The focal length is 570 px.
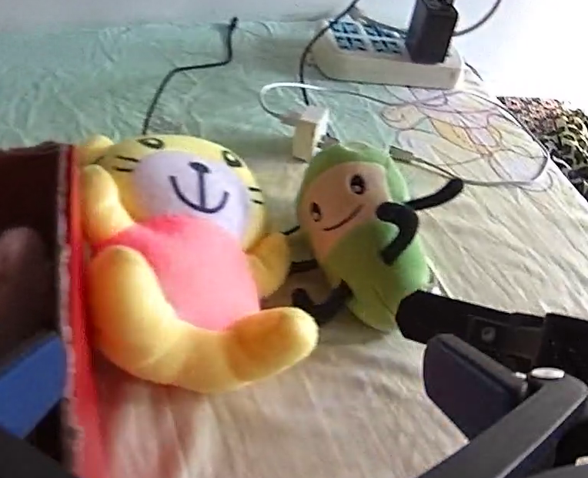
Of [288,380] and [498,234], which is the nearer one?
[288,380]

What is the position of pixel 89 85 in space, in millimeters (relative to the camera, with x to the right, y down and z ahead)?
(-196, -146, 515)

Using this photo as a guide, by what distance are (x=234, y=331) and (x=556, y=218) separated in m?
0.332

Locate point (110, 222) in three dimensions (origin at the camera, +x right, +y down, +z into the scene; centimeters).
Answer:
(-9.5, -0.8, 28.9)

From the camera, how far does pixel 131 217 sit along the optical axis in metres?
0.302

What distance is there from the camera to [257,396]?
0.316 meters

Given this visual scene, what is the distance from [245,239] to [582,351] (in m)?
0.231

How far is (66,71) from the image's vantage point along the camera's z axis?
0.529m

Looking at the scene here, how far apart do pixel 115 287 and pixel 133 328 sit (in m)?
0.022

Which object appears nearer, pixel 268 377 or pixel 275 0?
pixel 268 377

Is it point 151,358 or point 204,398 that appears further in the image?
point 204,398

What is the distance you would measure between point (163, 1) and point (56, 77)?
6.79 inches

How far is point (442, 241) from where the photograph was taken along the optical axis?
0.434m

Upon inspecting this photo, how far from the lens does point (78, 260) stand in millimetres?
237

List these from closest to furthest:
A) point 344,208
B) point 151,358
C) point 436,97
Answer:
point 151,358 < point 344,208 < point 436,97

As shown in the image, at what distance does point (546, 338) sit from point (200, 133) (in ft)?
1.290

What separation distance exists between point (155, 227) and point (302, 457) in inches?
5.75

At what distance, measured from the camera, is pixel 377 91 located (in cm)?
58.2

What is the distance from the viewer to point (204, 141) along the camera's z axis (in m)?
0.359

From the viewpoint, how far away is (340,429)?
310mm

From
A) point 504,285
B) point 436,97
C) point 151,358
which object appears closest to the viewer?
point 151,358

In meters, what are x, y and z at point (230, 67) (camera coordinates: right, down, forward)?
(-0.064, -0.176, 0.572)

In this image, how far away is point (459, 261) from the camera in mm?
421
